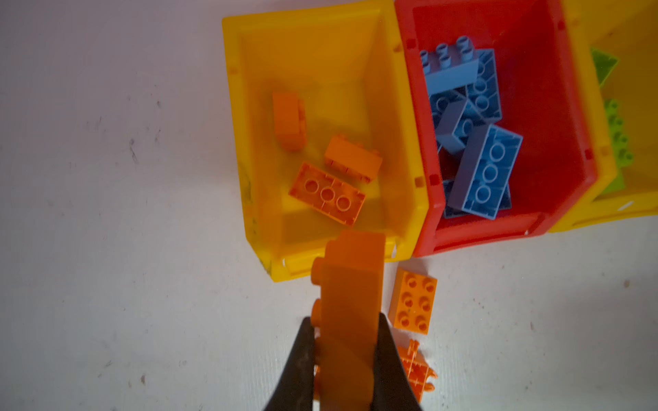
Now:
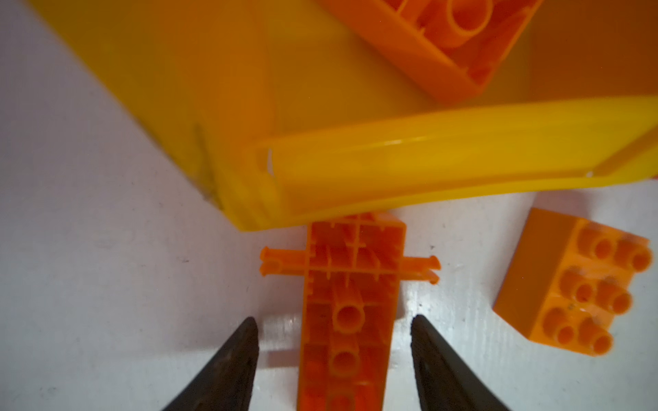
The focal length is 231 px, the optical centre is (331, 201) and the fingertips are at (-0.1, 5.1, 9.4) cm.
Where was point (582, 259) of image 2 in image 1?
[409, 289]
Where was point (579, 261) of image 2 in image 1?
[407, 289]
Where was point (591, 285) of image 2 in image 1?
[414, 300]
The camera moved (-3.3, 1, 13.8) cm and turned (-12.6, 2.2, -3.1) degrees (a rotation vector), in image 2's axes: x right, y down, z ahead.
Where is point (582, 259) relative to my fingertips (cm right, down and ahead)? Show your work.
In image 1: (409, 289)
Lens distortion: small
With the camera's turn undone = (409, 289) rotated by (12.6, -2.2, 3.1) degrees = (392, 237)
Parallax in x = 392 - 582 = -190 px
Pixels from centre = 392 - 331 = 61 px
Depth = (focal length * move right - pixels from centre * move ahead) / parallax = (231 * (-3.3) - 61 * 13.8) / (-190) = (-762.3 - 841.8) / (-190) = -1604.1 / (-190) = 8.4 cm
Right of the camera = (x - centre x) * depth / focal length = (582 - 331) * 8.4 / 231 = 9.1 cm
Down from the camera = (y - centre y) * depth / focal length = (259 - 201) * 8.4 / 231 = 2.1 cm
Offset = (right, down, depth) - fingertips = (9.1, 2.1, 8.4) - (-0.1, 5.1, 9.4) = (9.2, -3.0, -1.0) cm
Would closing now pinch that exact spot? no
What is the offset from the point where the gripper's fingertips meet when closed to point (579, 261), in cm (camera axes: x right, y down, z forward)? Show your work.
In image 1: (407, 289)
Lens distortion: small
With the camera's turn undone = (407, 289) rotated by (12.6, -2.2, 3.1) degrees = (390, 237)
Parallax in x = 390 - 579 = -189 px
Pixels from centre = 390 - 331 = 59 px
Depth = (focal length * move right - pixels from centre * move ahead) / parallax = (231 * (-3.3) - 59 * 13.8) / (-189) = (-762.3 - 814.2) / (-189) = -1576.5 / (-189) = 8.3 cm
Right of the camera ≈ 8.9 cm
Down from the camera ≈ 2.0 cm
Offset = (right, down, depth) - fingertips = (8.9, 2.0, 8.3) - (-0.1, 5.1, 9.4) = (9.0, -3.1, -1.1) cm
Would closing now pinch that exact spot? no
